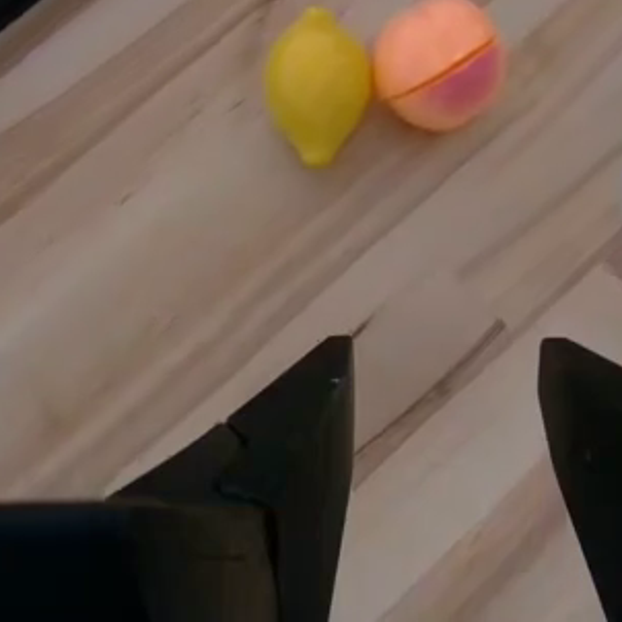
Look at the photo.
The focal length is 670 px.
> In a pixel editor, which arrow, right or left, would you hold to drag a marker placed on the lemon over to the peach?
right
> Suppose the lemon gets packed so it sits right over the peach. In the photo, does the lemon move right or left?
right
